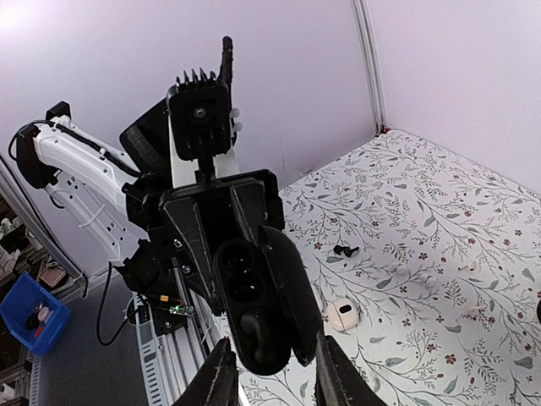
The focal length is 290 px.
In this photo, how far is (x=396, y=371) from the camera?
0.330 m

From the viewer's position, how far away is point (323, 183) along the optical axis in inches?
28.50

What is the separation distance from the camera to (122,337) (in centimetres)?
50.7

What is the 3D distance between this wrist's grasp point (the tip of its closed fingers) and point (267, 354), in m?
0.023

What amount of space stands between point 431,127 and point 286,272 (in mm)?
764

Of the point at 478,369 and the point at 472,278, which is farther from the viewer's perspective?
the point at 472,278

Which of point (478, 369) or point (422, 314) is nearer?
point (478, 369)

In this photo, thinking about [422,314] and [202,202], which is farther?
[422,314]

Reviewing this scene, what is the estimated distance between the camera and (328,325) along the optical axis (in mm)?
426

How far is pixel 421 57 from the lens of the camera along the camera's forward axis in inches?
23.69

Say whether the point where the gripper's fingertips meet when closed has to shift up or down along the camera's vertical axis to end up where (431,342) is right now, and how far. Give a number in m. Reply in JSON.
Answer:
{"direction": "down", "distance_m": 0.154}

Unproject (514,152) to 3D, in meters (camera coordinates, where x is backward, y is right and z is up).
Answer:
(-0.478, 0.541, 0.108)

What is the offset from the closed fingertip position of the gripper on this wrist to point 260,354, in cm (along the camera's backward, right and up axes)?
(-1.9, -0.6, -1.4)

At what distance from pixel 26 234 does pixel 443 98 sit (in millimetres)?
1525

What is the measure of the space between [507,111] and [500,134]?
6.4cm

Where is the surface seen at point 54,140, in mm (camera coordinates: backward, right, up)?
(-302, -288, 80)

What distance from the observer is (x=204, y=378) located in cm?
6.6

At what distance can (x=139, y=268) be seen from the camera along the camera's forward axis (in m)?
0.473

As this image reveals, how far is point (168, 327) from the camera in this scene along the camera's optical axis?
0.494 m

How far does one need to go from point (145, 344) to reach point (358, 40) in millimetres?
938

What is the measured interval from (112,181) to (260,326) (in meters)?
0.275

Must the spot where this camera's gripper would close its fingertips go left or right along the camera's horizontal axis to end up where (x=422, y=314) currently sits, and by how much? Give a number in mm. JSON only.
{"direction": "right", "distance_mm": 234}

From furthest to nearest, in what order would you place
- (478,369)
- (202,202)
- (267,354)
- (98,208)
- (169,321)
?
(169,321) > (98,208) > (478,369) > (202,202) > (267,354)

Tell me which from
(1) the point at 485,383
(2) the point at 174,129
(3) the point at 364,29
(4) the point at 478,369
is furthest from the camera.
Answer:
(3) the point at 364,29

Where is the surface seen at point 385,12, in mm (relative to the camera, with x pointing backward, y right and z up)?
(-612, 304, 501)

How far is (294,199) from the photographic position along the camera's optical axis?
2.325 ft

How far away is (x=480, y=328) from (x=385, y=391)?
6.77 inches
